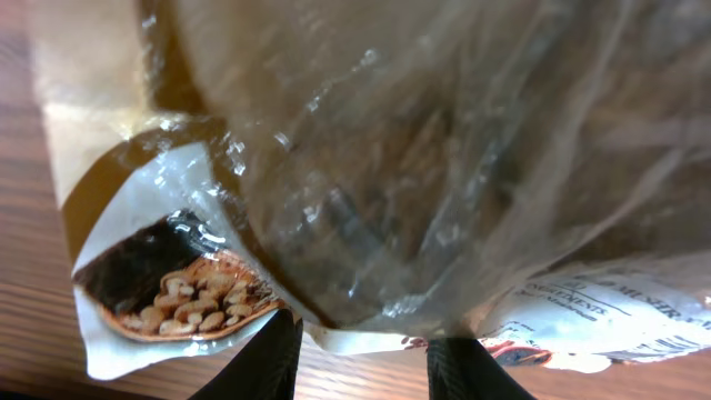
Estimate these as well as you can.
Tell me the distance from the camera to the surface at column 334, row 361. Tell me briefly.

130 mm from the camera.

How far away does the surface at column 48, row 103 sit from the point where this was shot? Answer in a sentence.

Its depth is about 83 mm.

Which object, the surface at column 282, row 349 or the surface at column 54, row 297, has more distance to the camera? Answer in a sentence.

The surface at column 54, row 297, it's more distant.

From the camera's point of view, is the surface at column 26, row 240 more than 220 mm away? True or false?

False.

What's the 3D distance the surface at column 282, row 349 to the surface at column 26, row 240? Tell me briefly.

Around 91 mm, point to point.

